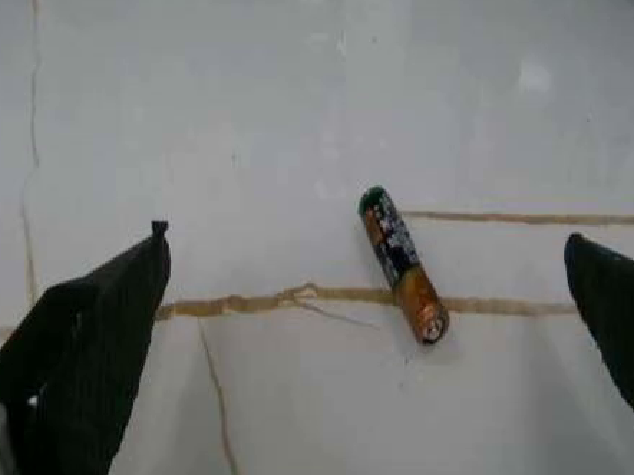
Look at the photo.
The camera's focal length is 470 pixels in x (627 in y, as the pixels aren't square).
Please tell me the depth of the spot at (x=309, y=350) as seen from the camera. 12.2 cm.
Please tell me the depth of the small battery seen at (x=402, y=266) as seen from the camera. 12.7 cm.
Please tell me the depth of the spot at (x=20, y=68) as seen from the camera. 22.3 cm.
